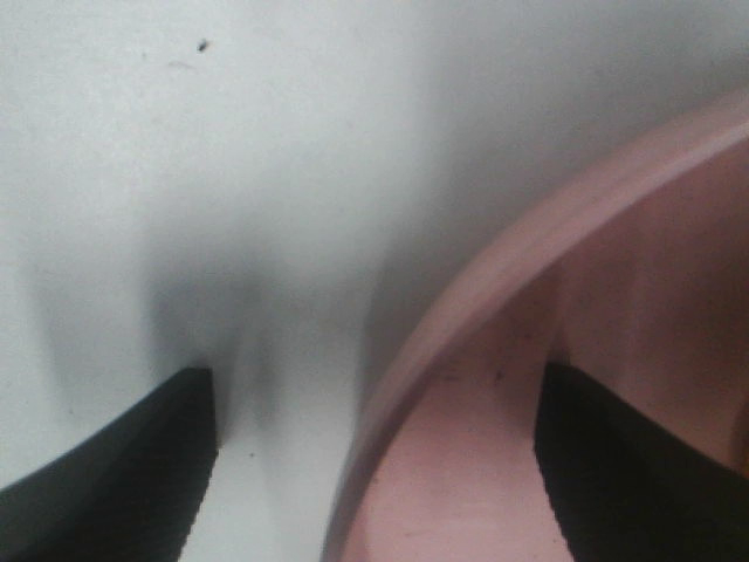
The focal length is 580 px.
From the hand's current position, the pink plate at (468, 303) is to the right.
